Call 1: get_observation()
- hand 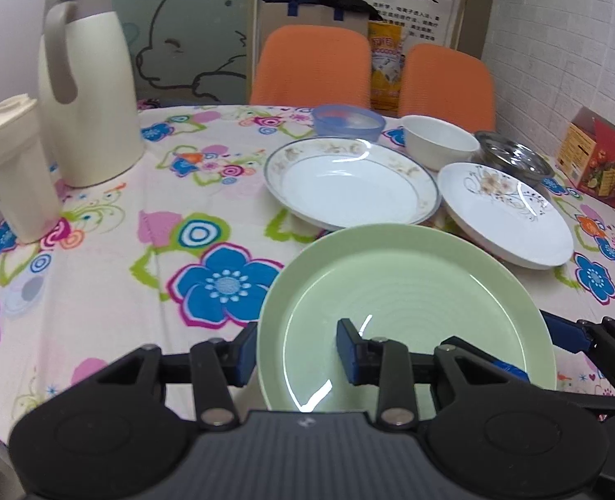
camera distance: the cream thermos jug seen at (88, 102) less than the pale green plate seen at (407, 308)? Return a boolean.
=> False
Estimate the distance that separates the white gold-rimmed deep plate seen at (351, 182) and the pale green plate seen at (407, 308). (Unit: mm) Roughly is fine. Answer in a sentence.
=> The distance from the white gold-rimmed deep plate seen at (351, 182) to the pale green plate seen at (407, 308) is 184 mm.
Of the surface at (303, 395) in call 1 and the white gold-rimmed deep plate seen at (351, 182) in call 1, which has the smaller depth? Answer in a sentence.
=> Of the surface at (303, 395) in call 1 and the white gold-rimmed deep plate seen at (351, 182) in call 1, the shallower in depth is the surface at (303, 395) in call 1.
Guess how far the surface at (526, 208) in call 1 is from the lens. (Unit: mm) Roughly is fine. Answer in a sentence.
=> The surface at (526, 208) in call 1 has a depth from the camera of 314 mm.
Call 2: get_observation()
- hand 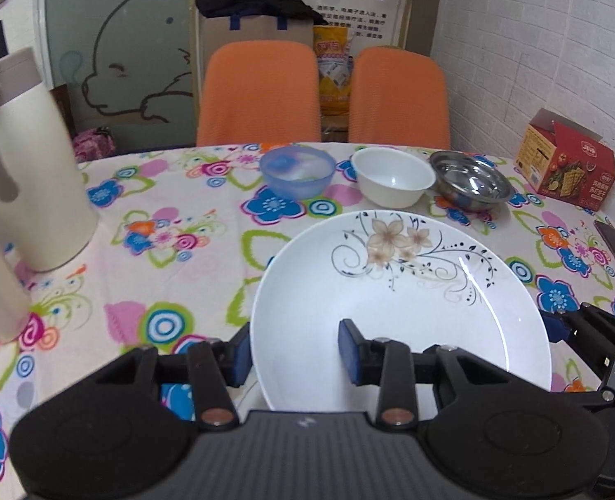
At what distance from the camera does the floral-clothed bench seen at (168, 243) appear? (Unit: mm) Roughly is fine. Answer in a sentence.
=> The estimated depth of the floral-clothed bench seen at (168, 243) from the camera is 323 mm.
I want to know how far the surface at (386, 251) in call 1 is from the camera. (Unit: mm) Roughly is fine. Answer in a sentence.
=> Relative to the camera, the surface at (386, 251) in call 1 sits at a depth of 200 mm.
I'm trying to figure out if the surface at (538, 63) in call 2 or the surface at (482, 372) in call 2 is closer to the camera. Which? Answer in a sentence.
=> Of the surface at (482, 372) in call 2 and the surface at (538, 63) in call 2, the one nearer the lens is the surface at (482, 372) in call 2.
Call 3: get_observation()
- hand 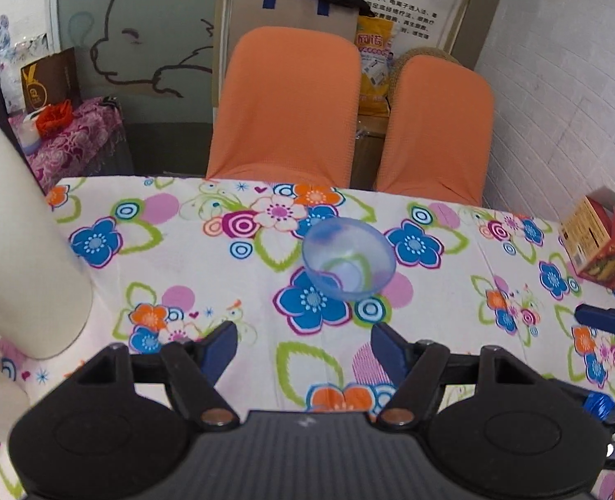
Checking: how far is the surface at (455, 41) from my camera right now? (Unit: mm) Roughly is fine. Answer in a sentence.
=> The range from the camera to the surface at (455, 41) is 953 mm.
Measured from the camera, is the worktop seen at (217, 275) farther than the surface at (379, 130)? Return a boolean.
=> False
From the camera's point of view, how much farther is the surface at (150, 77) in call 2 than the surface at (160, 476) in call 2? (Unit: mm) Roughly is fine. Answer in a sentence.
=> From the viewpoint, the surface at (150, 77) in call 2 is farther than the surface at (160, 476) in call 2 by approximately 1096 mm.
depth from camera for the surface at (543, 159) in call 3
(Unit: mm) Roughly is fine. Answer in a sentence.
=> The range from the camera to the surface at (543, 159) in call 3 is 719 mm.
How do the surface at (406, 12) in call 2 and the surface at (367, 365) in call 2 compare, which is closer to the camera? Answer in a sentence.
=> Comparing how far the surface at (406, 12) in call 2 and the surface at (367, 365) in call 2 are from the camera, the nearer is the surface at (367, 365) in call 2.
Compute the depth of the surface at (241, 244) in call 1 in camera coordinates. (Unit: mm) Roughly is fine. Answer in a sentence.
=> The depth of the surface at (241, 244) in call 1 is 248 mm.
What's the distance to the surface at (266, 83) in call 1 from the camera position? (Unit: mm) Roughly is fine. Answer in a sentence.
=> The surface at (266, 83) in call 1 sits 834 mm from the camera.
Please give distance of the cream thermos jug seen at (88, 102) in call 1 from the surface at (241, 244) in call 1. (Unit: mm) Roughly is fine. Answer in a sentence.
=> The straight-line distance between the cream thermos jug seen at (88, 102) in call 1 and the surface at (241, 244) in call 1 is 239 mm.
